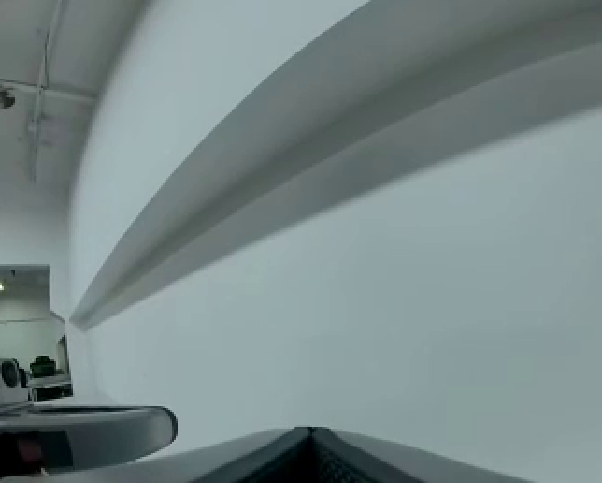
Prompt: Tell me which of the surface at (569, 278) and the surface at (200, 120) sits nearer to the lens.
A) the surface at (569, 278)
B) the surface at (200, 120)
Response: A

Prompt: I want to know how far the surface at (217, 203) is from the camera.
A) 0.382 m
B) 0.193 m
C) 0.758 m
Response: C

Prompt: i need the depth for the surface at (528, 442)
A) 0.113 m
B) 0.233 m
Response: B

